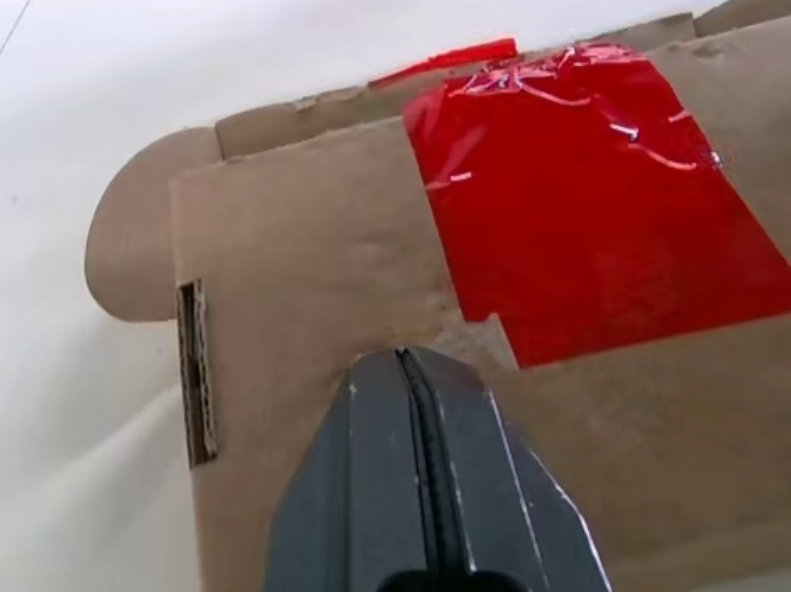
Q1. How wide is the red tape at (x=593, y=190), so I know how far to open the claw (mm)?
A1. 52 mm.

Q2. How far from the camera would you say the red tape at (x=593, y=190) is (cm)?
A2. 11.6 cm.

